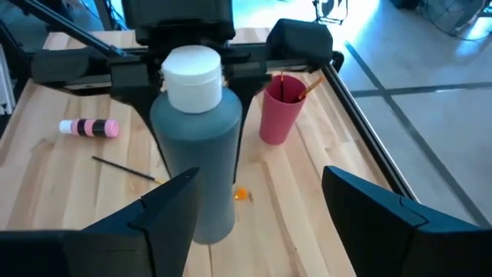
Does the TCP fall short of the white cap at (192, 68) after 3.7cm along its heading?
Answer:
no
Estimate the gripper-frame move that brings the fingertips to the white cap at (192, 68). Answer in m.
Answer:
left 0.033m; up 0.045m; forward 0.017m
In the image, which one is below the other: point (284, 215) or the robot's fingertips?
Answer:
point (284, 215)
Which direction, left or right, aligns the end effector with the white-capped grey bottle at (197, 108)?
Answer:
left
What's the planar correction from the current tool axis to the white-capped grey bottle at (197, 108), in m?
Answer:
left 0.033m; up 0.027m
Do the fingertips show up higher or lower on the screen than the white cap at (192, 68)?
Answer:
lower
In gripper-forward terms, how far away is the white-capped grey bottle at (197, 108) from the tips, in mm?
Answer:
around 19mm
